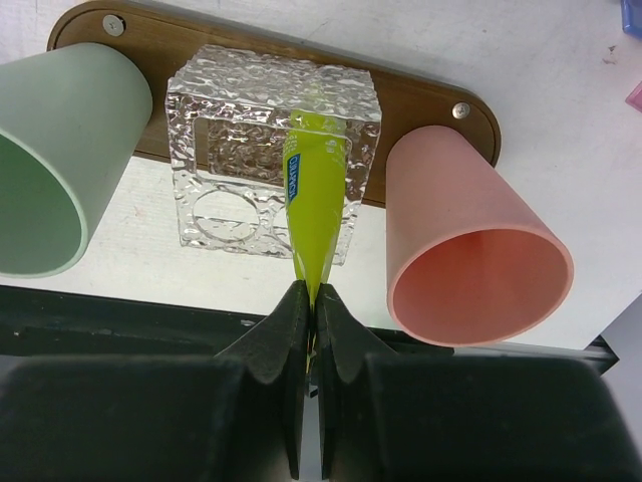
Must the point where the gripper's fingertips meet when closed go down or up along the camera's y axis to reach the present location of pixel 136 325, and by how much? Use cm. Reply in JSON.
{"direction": "down", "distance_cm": 8.3}

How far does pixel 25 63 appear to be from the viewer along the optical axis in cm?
18.3

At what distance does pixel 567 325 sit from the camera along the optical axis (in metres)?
0.456

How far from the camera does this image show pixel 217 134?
190mm

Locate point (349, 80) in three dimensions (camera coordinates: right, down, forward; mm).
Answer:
(17, -90, 222)

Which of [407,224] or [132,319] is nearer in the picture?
[407,224]

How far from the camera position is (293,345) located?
0.083 meters

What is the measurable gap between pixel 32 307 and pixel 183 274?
0.194 meters

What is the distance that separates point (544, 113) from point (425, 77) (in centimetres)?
9.7

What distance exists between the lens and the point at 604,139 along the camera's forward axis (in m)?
0.304

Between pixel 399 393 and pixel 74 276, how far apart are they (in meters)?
0.463

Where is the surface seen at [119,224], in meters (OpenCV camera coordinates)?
(-0.185, -0.014, 0.365)

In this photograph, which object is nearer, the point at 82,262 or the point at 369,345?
the point at 369,345

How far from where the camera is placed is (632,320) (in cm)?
46.0

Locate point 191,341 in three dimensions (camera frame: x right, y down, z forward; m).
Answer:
(-0.156, 0.125, 0.482)

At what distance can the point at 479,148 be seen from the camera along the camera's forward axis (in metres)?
0.281

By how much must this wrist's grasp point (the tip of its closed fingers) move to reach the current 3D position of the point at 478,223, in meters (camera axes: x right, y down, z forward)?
(0.070, -0.026, 0.016)

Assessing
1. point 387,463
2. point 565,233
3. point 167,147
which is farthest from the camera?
point 565,233

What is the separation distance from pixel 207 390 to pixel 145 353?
1.734 ft

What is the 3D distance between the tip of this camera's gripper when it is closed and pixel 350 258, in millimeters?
244

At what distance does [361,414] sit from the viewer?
3.4cm

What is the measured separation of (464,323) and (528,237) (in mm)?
59

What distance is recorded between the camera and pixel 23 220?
20.4 cm

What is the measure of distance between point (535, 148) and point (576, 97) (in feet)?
0.142

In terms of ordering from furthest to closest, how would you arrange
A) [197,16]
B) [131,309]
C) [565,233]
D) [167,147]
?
[131,309], [565,233], [167,147], [197,16]

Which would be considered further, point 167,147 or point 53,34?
point 167,147

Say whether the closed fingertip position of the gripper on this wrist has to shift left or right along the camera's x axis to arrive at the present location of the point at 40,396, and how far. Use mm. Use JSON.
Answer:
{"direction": "left", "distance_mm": 19}
